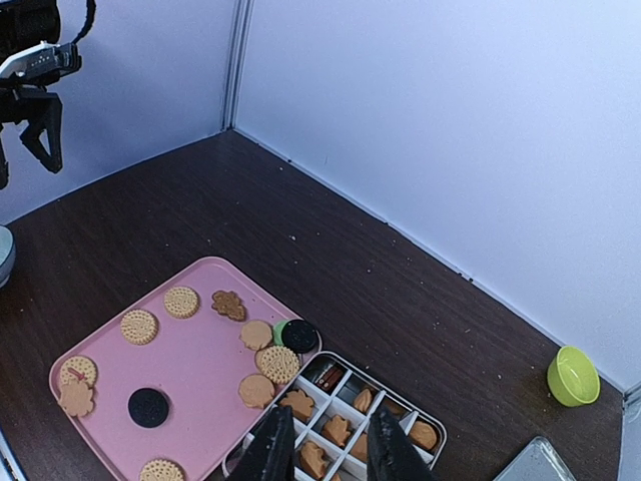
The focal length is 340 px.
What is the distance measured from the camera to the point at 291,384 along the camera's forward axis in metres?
0.340

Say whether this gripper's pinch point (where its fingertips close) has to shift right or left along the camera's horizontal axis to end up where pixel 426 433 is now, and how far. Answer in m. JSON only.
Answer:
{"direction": "right", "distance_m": 0.114}

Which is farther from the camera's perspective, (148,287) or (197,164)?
(197,164)

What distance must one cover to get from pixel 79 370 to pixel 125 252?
204mm

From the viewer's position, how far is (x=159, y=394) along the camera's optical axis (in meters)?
0.320

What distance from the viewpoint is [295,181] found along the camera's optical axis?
2.297 ft

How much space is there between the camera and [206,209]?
0.574m

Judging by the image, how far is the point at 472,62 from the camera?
1.521ft

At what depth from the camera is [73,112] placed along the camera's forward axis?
47.8 cm

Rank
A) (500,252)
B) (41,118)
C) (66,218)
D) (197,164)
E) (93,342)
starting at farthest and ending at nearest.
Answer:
(197,164) → (500,252) → (66,218) → (93,342) → (41,118)

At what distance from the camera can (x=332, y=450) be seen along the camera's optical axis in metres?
0.294

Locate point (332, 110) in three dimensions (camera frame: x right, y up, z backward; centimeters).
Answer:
(1.3, 25.8, -66.0)

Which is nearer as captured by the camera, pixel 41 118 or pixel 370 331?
pixel 41 118

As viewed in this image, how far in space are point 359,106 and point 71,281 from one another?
58.0cm

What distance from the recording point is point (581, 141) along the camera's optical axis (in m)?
0.411

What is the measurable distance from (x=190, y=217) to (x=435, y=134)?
1.466 ft

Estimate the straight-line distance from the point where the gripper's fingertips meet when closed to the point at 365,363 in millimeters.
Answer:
362

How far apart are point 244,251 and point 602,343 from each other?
70.9 centimetres

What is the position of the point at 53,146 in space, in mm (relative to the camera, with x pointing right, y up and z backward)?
(-290, 97, -273)

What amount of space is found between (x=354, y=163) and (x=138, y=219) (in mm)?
428

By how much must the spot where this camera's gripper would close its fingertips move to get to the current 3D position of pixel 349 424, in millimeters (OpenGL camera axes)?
(24, -148, -239)

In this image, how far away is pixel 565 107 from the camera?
1.331 feet

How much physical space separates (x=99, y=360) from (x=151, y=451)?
0.129m

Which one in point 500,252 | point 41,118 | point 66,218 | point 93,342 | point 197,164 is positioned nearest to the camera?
point 41,118

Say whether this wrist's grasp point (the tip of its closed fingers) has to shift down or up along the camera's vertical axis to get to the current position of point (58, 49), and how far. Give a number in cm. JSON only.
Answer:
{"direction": "up", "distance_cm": 21.9}

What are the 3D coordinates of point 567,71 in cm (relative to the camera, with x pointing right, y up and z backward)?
(36.5, 25.0, -37.9)

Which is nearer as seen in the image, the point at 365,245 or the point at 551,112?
the point at 551,112
